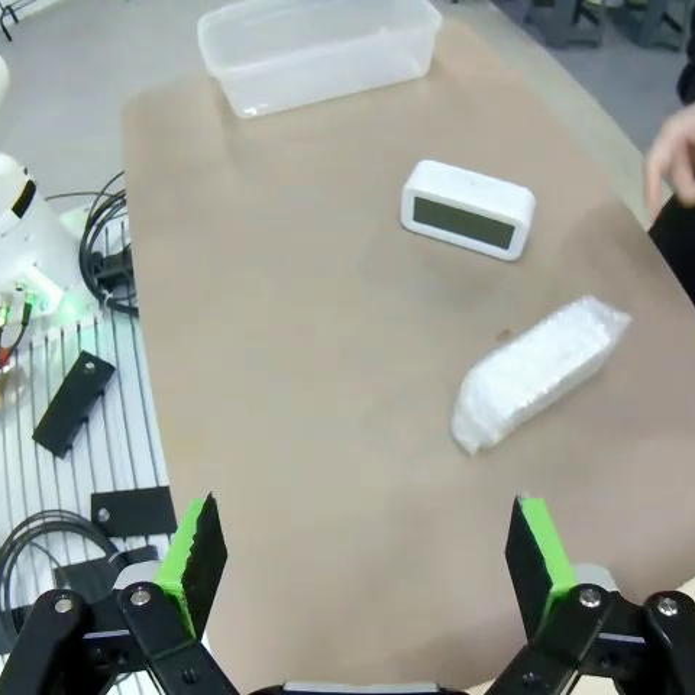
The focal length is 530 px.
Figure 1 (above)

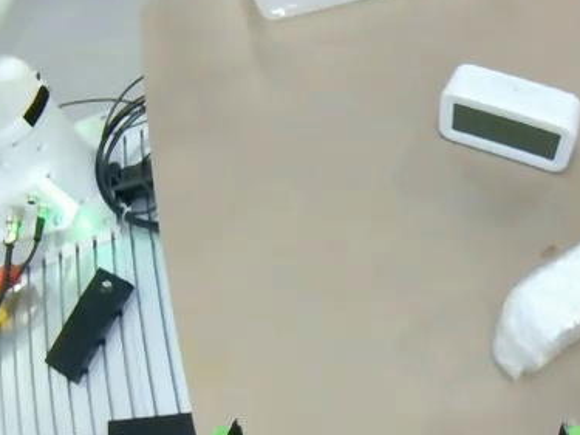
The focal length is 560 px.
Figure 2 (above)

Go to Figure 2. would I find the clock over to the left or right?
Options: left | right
right
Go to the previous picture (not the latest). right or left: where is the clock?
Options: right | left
right
